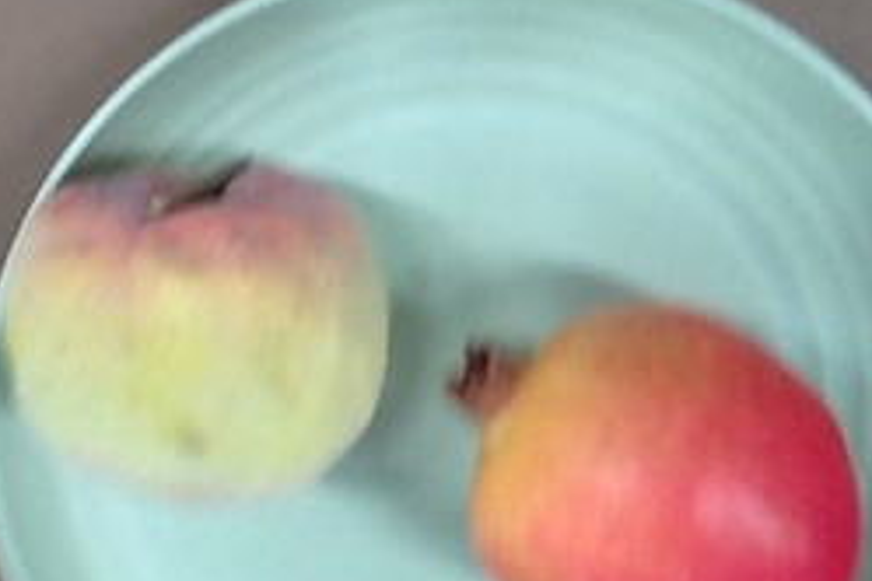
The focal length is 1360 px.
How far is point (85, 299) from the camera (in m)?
0.262
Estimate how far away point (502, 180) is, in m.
0.308
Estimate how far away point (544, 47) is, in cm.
29.8
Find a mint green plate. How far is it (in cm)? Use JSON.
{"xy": [565, 131], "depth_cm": 30.4}
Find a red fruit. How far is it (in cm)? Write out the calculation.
Pixel: (667, 484)
Opposite edges: (479, 545), (849, 452)
Size in pixels = √((849 − 479)² + (545 − 452)²) = 382 px
True size ≈ 7.3 cm
Depth = focal length × true size / size in pixels = 1360 × 7.3 / 382 = 26.0 cm
